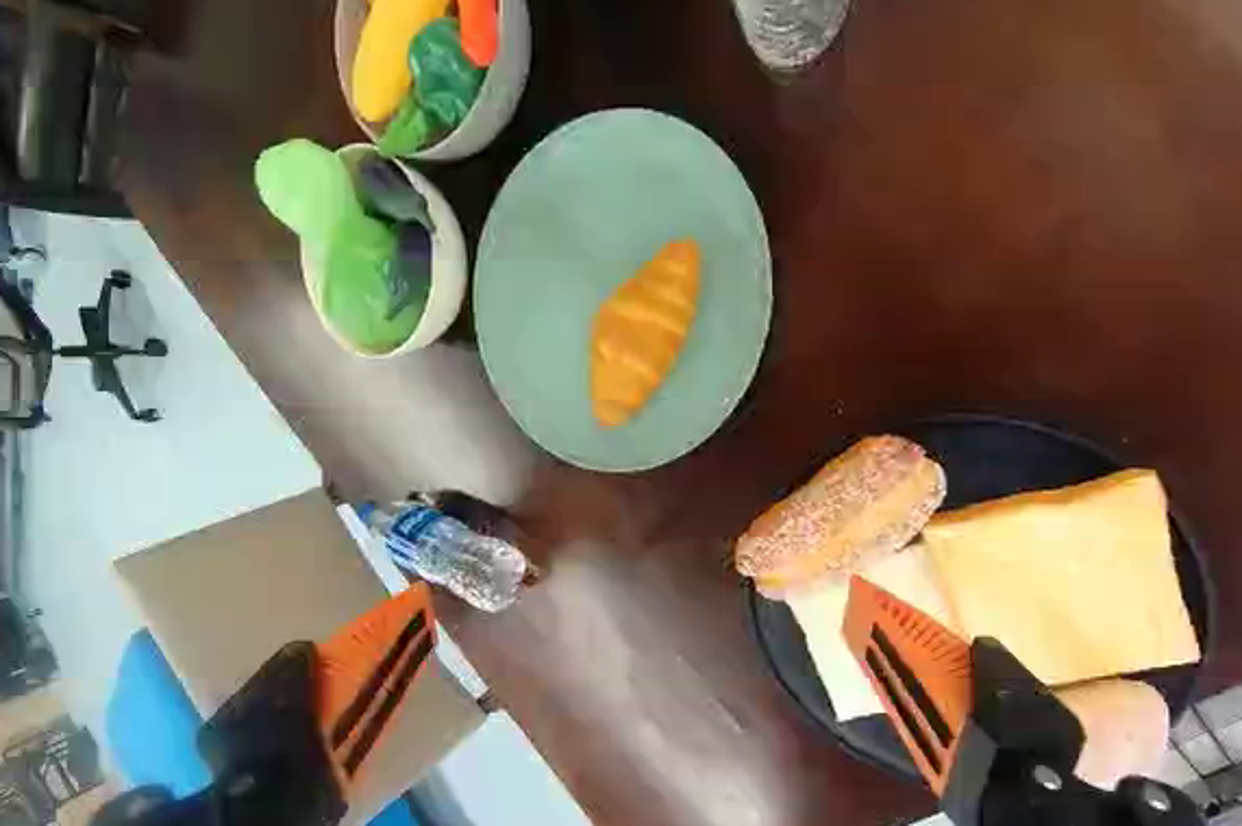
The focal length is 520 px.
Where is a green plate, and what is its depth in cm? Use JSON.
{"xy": [540, 272], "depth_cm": 42.4}
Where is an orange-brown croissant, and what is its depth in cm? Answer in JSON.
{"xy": [644, 333], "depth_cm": 36.0}
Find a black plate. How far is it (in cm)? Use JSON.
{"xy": [786, 679], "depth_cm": 39.6}
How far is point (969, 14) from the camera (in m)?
0.280
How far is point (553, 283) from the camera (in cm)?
42.3
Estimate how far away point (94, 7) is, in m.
0.590
